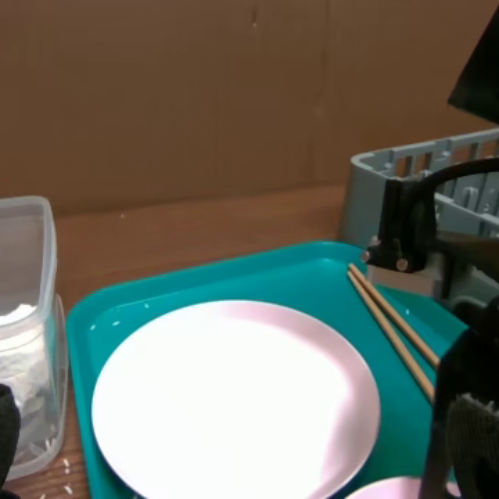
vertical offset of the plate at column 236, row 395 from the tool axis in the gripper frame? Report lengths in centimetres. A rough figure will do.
down by 16
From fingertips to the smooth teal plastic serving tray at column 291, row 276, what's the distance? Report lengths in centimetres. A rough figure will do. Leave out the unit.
36
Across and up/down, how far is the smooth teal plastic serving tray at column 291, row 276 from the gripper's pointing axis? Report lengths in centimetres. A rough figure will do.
right by 6 and down by 15
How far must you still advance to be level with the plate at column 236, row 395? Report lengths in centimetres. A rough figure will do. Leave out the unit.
17
